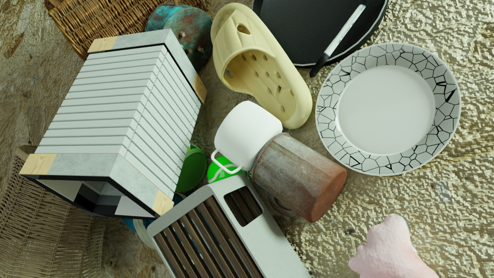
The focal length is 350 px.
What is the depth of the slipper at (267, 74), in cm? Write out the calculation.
Edge pixels: (217, 12), (300, 126)
Real size across the view ≈ 22.6 cm
Size in the image = √((300 - 217)² + (126 - 12)²) = 141 px
Distance = focal length × real size / size in the image = 350 × 22.6 / 141 = 56.1 cm
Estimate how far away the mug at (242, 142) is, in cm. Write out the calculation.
Edge pixels: (265, 110), (219, 166)
Real size across the view ≈ 11.1 cm
Size in the image = √((265 - 219)² + (166 - 110)²) = 72 px
Distance = focal length × real size / size in the image = 350 × 11.1 / 72 = 54.0 cm
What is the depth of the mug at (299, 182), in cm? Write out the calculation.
Edge pixels: (256, 156), (333, 203)
Real size across the view ≈ 13.0 cm
Size in the image = √((333 - 256)² + (203 - 156)²) = 90 px
Distance = focal length × real size / size in the image = 350 × 13.0 / 90 = 50.6 cm
